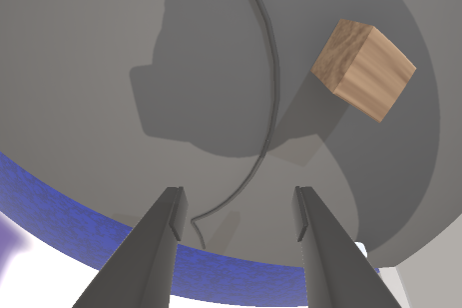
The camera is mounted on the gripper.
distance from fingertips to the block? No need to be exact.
9 cm.
